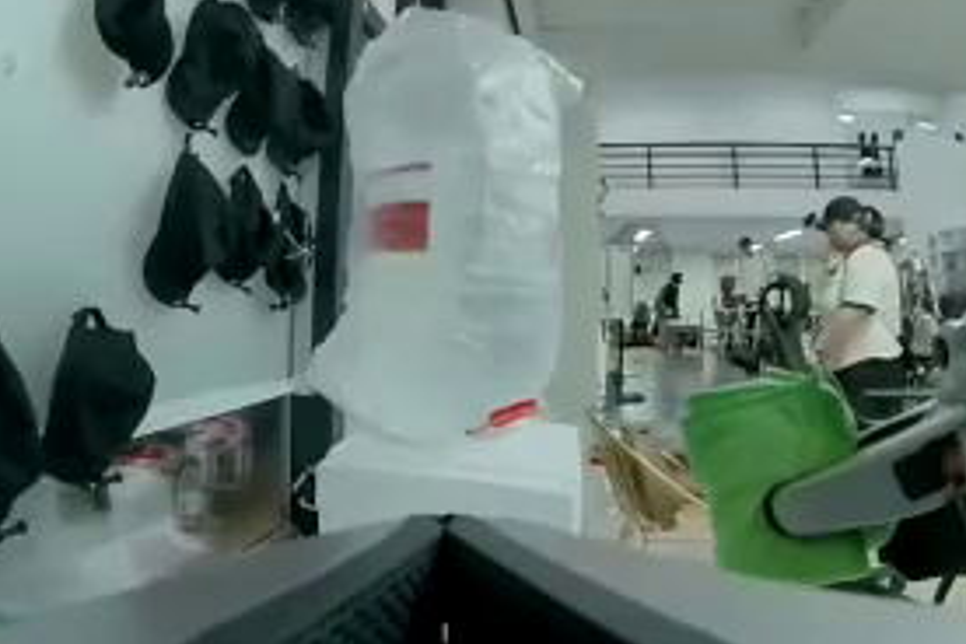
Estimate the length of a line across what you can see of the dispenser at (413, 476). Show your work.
Real size ≈ 27.5 cm
Edge pixels: (316, 476), (582, 476)
Size in pixels = 582 − 316 = 266 px
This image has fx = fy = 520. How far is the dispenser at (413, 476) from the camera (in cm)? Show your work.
Depth = focal length × real size / size in pixels = 520 × 27.5 / 266 = 53.8 cm
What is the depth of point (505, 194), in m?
0.56
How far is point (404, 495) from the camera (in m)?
0.50
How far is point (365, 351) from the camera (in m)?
0.56
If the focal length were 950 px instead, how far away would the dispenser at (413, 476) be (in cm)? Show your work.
Depth = focal length × real size / size in pixels = 950 × 27.5 / 266 = 98.2 cm
